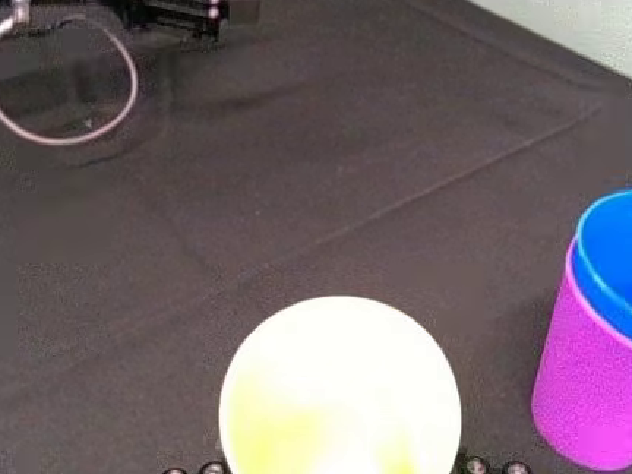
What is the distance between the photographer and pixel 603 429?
193 mm

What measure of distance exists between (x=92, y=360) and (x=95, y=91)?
23.9 centimetres

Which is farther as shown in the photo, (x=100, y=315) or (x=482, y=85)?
(x=482, y=85)

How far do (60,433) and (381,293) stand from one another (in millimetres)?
154

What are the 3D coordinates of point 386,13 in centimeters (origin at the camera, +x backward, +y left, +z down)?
(-51.6, -6.3, -19.8)

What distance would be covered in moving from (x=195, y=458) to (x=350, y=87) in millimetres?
292

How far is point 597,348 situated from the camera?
0.560 ft

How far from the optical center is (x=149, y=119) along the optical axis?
0.393 metres

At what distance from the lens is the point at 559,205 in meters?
0.328

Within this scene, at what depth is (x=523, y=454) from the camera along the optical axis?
0.724 feet

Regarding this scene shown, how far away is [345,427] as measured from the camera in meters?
0.183

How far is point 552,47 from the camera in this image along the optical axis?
468 mm

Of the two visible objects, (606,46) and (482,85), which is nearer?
(482,85)

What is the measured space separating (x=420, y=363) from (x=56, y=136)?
312 mm

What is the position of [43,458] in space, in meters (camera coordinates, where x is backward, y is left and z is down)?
(-0.218, 0.106, 0.086)

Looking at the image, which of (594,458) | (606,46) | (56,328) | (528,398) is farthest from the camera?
(606,46)

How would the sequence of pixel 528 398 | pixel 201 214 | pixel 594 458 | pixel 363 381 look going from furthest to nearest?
pixel 201 214
pixel 528 398
pixel 594 458
pixel 363 381

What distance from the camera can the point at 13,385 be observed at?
242 mm

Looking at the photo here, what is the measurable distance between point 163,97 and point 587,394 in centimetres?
33.8

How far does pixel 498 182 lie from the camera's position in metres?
0.343

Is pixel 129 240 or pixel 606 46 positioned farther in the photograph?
pixel 606 46

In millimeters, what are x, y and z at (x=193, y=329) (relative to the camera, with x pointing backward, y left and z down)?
(-264, 56, 43)

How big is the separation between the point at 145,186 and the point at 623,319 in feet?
0.867
